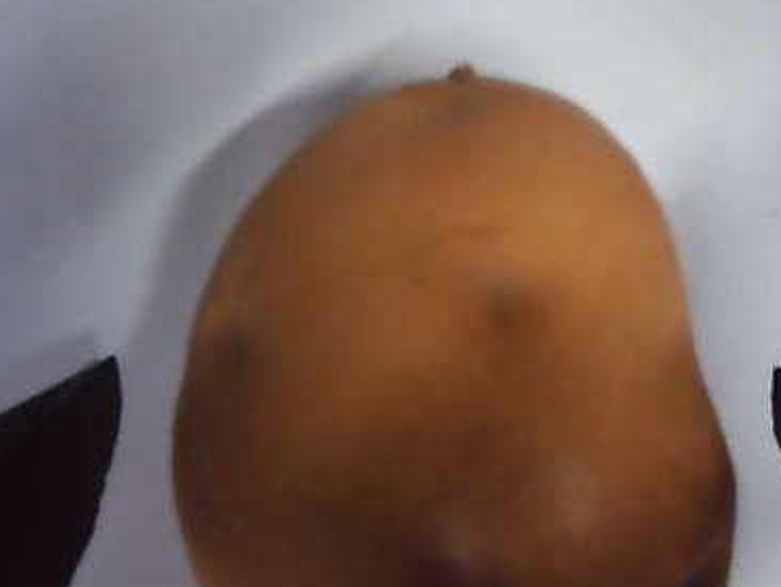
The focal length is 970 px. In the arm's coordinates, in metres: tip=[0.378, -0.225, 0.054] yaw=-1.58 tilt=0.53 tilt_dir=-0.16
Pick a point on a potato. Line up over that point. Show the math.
Potato: at (457, 406)
Where the gripper would land: (451, 389)
Gap right in the picture ≈ -0.002 m
Gap up in the picture ≈ -0.001 m
Picture right, in the arm's axes = (cos(yaw), sin(yaw)) = (cos(-1.58), sin(-1.58)) = (-0.009, -1.000)
Picture up, in the arm's axes = (-sin(yaw), cos(yaw)) = (1.000, -0.009)
Move = gap right · picture right + gap up · picture up = -0.002 · (-0.009, -1.000) + (-0.001) · (1.000, -0.009) = (-0.001, 0.002) m
Goal = tip + move = (0.378, -0.225) + (-0.001, 0.002) = (0.377, -0.223) m
Length of the move = √((-0.001)² + 0.002²) = 0.002 m
Lined up already (within 0.02 m)? 0.002 < 0.02, so yes
